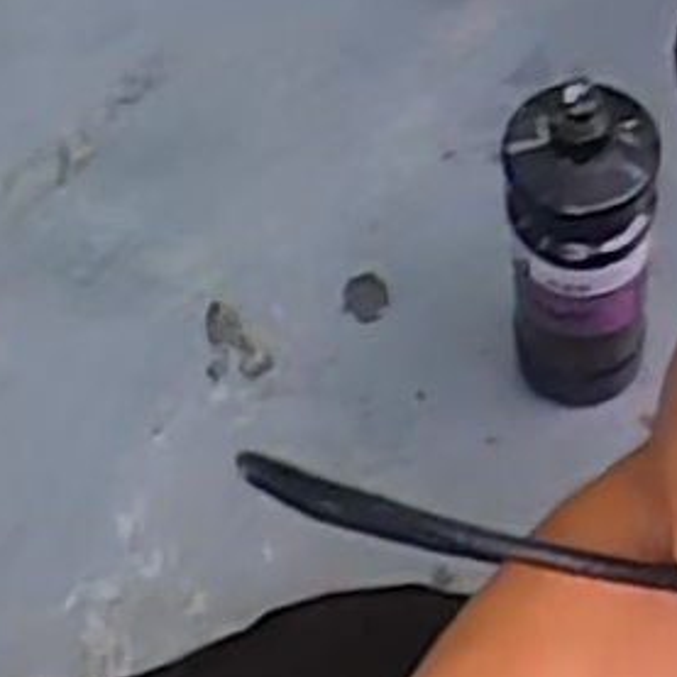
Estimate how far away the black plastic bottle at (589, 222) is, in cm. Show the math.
Endpoints: (579, 78), (579, 408)
Actual size: about 18.9 cm
Size in pixels = 408 - 78 = 330 px
Focal length: about 1620 px
Distance = focal length * actual size / size in pixels = 1620 * 18.9 / 330 = 92.8 cm
